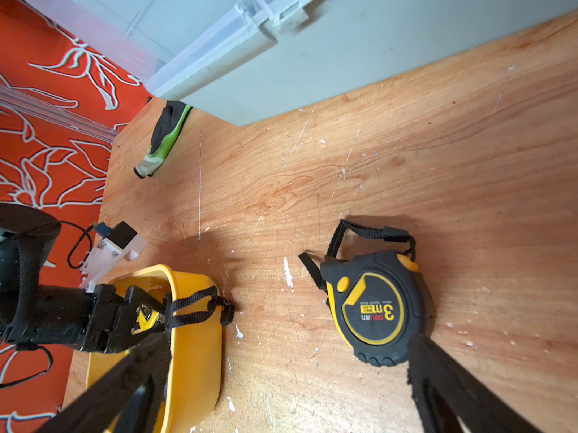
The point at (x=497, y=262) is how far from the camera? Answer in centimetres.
About 14.1 cm.
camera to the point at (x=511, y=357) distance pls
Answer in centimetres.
About 13.1 cm.
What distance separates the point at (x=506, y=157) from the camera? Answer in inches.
About 5.8 in.
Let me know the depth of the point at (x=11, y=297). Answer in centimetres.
About 23.0 cm.
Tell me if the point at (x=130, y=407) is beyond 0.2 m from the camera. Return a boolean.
False
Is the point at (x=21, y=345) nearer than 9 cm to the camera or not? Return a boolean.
False
